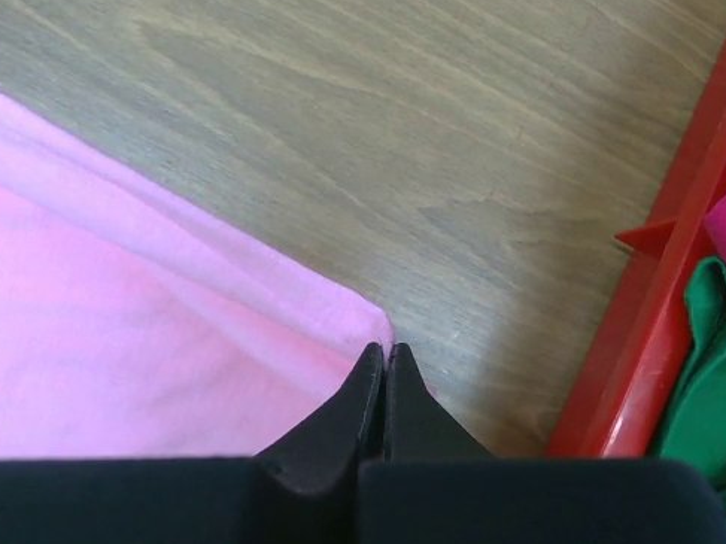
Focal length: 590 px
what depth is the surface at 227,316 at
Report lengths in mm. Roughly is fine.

232

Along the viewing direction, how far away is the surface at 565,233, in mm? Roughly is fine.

245

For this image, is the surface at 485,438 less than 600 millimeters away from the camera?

Yes

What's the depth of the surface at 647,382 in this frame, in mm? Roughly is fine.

164

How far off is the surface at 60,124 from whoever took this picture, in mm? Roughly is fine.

236

